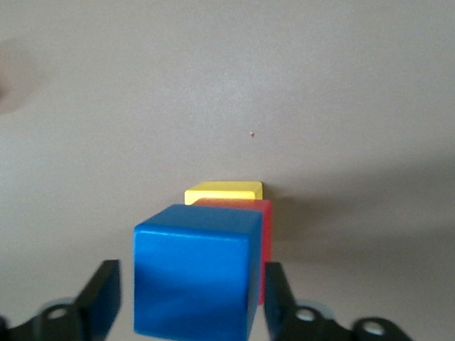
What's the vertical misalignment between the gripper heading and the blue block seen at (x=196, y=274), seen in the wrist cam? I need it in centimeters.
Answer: Up 1.3 cm.
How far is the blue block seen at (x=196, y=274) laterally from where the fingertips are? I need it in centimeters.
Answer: Right 0.2 cm.
